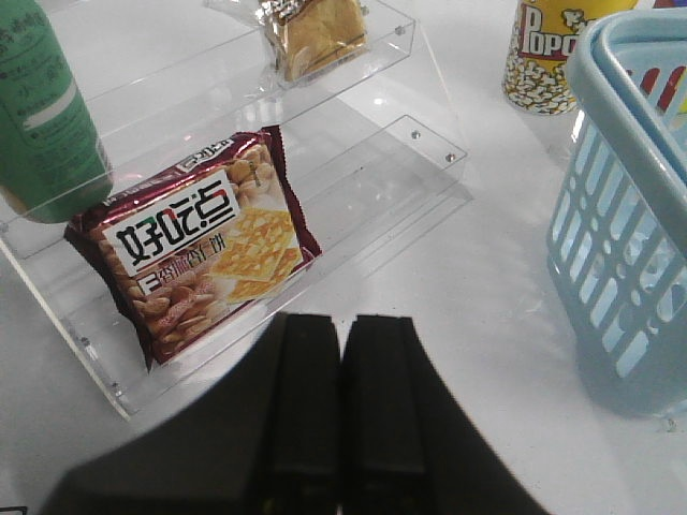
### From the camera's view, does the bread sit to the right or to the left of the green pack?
Right

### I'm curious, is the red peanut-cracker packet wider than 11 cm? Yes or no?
Yes

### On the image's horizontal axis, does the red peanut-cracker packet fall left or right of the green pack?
Right

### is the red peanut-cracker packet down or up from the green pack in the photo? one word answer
Down

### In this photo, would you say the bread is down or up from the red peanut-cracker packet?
Up

